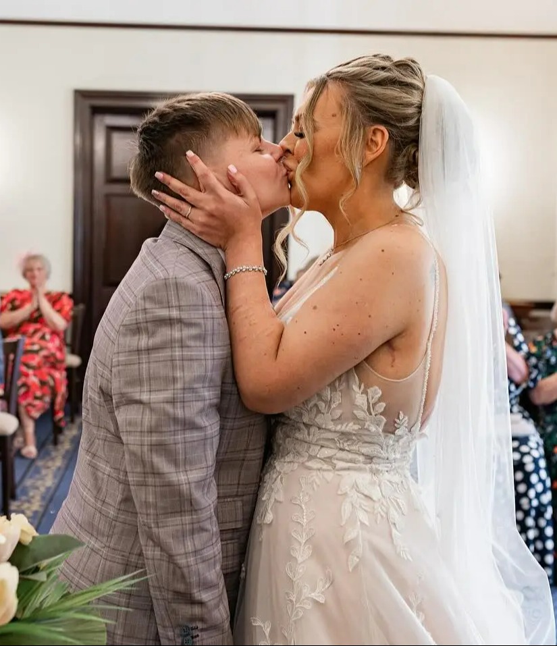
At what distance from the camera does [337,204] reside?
1.30m

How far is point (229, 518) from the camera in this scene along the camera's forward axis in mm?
1195

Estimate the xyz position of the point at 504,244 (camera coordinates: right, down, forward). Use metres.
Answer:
(0.94, -0.33, 2.92)

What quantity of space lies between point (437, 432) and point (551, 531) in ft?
5.74

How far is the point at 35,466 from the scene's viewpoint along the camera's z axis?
157 inches

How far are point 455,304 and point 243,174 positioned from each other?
17.8 inches

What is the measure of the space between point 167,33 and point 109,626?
13.1 ft

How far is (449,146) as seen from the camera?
125 cm

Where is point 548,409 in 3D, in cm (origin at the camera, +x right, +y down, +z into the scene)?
(117, 37, 303)

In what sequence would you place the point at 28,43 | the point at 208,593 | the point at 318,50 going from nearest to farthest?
the point at 208,593
the point at 28,43
the point at 318,50

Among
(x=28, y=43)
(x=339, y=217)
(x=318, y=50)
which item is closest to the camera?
(x=339, y=217)

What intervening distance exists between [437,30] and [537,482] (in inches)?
75.5

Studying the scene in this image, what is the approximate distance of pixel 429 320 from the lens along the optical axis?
120cm

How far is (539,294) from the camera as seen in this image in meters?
2.86

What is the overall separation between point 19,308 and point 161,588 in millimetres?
3314

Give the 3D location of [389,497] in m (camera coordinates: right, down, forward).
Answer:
(0.19, 0.30, 1.21)

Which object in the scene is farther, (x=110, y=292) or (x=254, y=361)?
(x=110, y=292)

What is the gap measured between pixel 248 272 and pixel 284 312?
192 millimetres

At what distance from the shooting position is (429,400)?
129 centimetres

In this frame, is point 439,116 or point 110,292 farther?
point 110,292

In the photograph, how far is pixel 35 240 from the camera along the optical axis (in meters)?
4.16

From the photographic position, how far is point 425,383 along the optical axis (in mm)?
1236

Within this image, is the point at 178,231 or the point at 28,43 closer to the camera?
the point at 178,231
